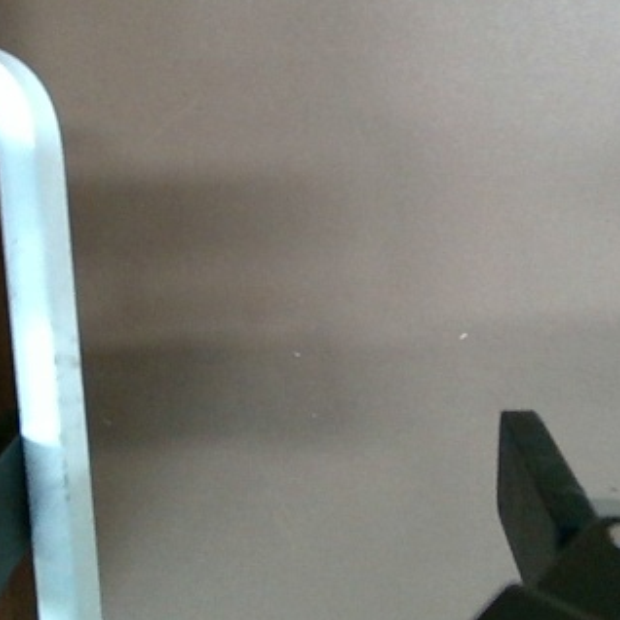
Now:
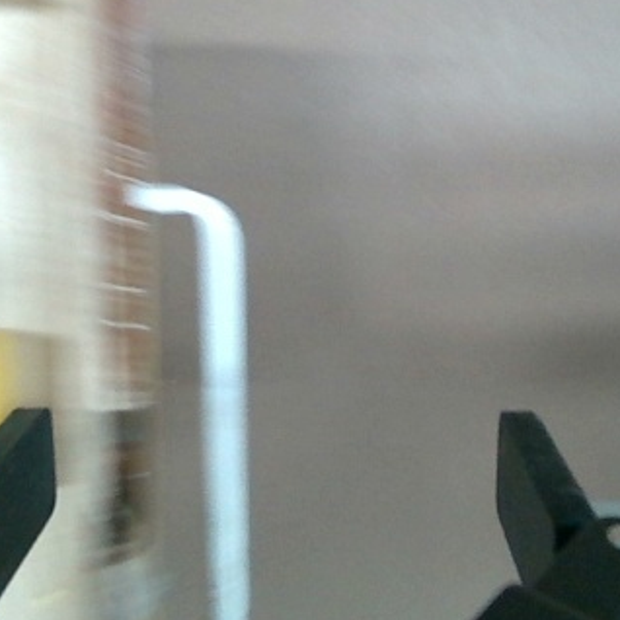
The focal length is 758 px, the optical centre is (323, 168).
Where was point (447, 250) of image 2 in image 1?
out of view
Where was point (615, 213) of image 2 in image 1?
out of view
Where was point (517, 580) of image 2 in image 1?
on the gripper
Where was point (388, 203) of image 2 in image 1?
out of view
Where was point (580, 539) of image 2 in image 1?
on the gripper
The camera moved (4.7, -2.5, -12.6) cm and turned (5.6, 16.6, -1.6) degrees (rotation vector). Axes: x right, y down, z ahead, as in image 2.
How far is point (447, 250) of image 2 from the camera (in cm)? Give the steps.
Same point in image 1: out of view, so can't triangulate
Depth by eye ~ 42.6 cm
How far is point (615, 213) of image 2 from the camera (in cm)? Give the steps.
Same point in image 1: out of view, so can't triangulate
Depth by eye ~ 44.6 cm
